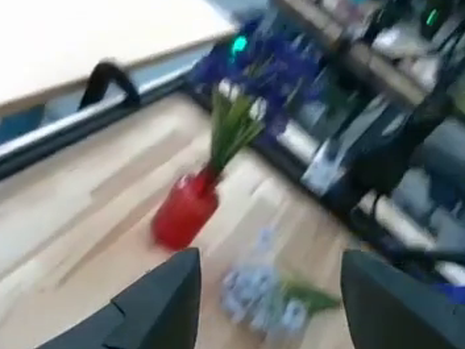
the red vase @ x=186, y=210 fingertip range - 410 millimeters.
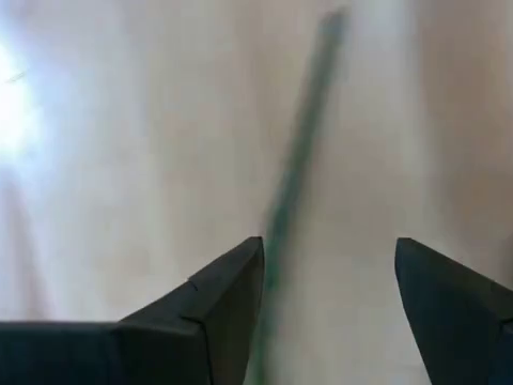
the thin green stem @ x=298, y=182 fingertip range - 70 millimeters.
